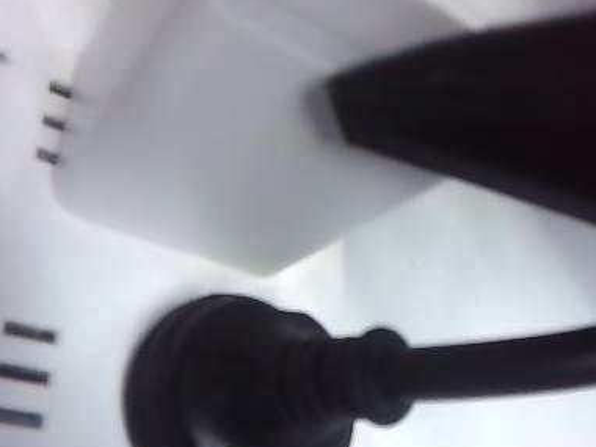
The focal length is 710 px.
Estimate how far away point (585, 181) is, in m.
0.065
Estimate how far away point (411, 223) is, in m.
0.190
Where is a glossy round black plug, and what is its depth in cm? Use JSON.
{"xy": [226, 410], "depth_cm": 9.9}
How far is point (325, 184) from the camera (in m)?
0.098
